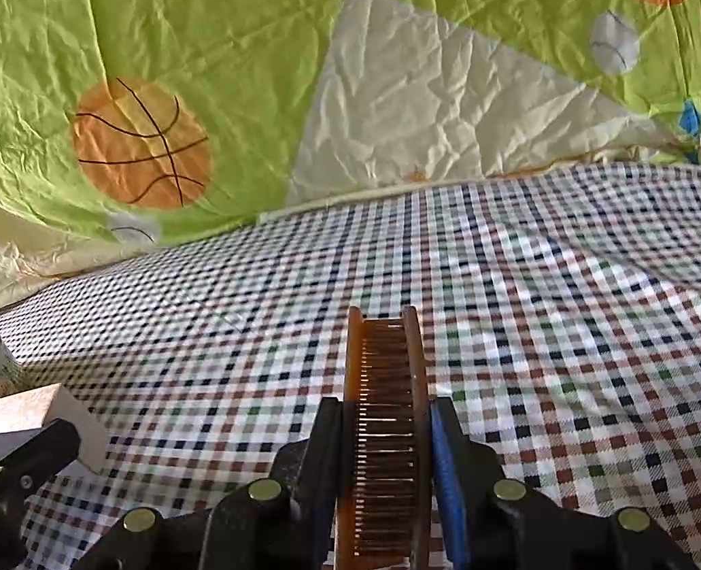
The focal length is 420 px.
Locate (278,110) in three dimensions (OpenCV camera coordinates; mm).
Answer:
(-68, -160, 358)

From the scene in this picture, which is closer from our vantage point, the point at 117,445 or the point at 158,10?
the point at 117,445

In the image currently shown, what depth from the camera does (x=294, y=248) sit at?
0.368 metres

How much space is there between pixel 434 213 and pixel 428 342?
0.162m

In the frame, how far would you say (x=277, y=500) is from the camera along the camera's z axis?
2.83 inches

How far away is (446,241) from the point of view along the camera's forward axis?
0.316 m

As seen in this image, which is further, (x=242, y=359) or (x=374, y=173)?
(x=374, y=173)

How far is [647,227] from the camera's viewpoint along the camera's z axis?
0.861ft

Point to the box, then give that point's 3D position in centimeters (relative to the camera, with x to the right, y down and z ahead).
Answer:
(31, 409), at (-14.3, 5.2, 14.0)

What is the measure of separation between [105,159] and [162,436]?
30.8 centimetres

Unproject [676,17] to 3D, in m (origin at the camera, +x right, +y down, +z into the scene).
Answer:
(0.318, -0.278, 0.257)

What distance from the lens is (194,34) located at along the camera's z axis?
0.312m

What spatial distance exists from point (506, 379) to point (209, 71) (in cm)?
34.9

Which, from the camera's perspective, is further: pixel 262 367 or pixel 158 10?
pixel 158 10

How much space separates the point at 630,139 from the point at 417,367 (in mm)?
388

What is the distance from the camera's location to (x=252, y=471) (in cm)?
18.2

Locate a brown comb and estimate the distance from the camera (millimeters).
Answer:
[385, 378], 117 millimeters

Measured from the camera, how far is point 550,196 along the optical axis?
331 millimetres

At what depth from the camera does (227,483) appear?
0.584 feet

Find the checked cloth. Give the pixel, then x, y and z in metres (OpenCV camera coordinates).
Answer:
[616,378], at (0.129, 0.045, 0.171)
